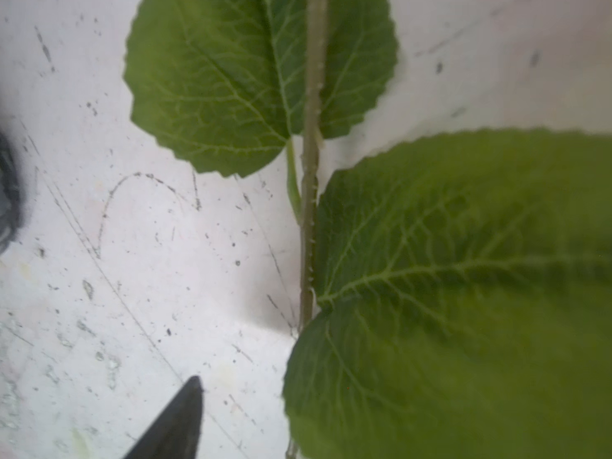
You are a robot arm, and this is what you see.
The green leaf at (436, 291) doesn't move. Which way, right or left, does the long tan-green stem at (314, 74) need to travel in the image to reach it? right
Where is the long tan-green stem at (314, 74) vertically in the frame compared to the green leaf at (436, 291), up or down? up
